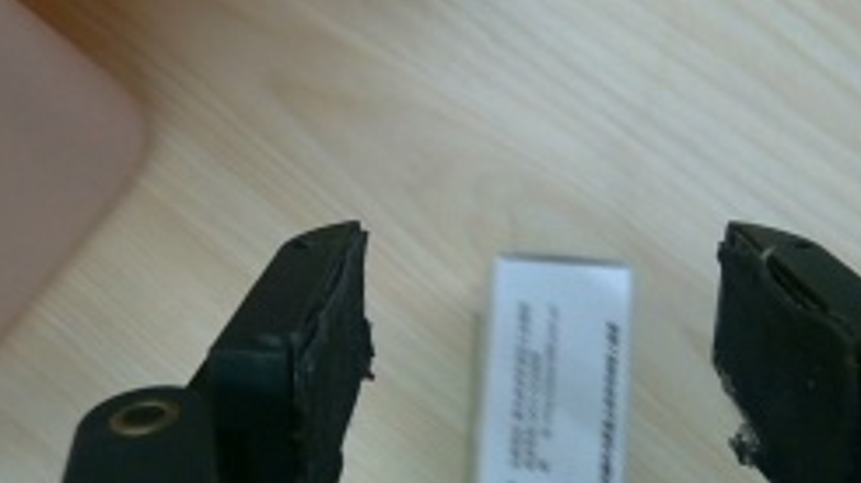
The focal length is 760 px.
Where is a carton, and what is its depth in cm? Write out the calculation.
Position in the image: (558, 425)
Edges: (474, 452), (625, 457)
Size in pixels = √((625 − 474)² + (457 − 452)²) = 151 px
Actual size ≈ 3.0 cm
Distance = focal length × actual size ÷ size in pixels = 760 × 3.0 ÷ 151 = 15.1 cm
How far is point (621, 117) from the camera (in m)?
0.255
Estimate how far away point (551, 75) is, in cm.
25.6
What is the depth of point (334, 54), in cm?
25.5
